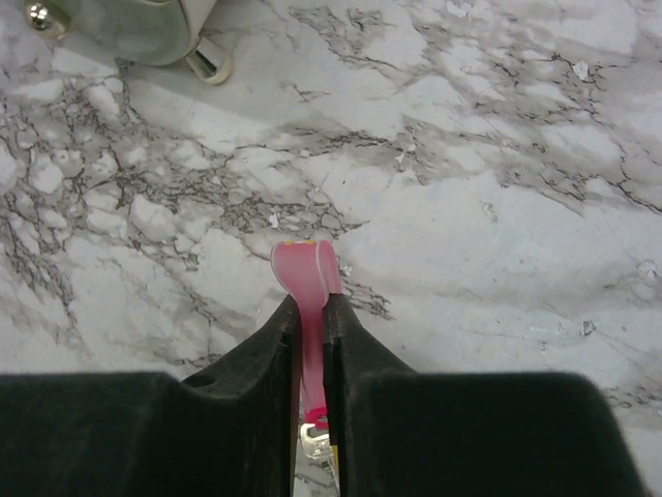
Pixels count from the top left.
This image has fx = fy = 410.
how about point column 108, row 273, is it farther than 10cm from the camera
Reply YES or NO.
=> YES
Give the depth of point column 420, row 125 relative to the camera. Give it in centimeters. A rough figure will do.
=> about 25cm
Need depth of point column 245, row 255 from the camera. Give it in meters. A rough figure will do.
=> about 0.25m
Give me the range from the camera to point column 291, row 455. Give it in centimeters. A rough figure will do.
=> about 11cm
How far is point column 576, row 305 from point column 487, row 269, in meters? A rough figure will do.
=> about 0.05m
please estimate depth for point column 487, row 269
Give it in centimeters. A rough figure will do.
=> about 23cm
